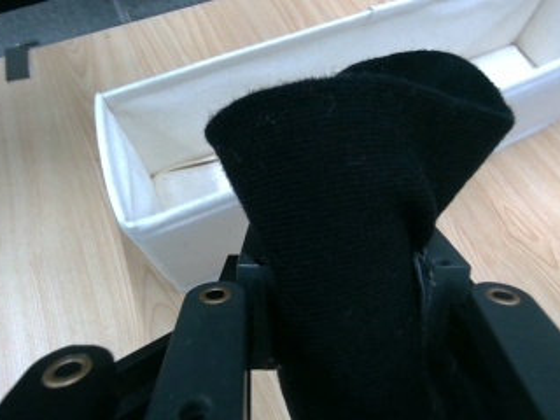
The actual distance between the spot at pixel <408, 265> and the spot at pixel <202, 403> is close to 1.9 in.
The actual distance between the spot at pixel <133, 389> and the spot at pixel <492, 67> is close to 16.7 in.
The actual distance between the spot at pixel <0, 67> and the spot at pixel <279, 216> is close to 17.7 in.
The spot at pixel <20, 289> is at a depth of 11.2 in.
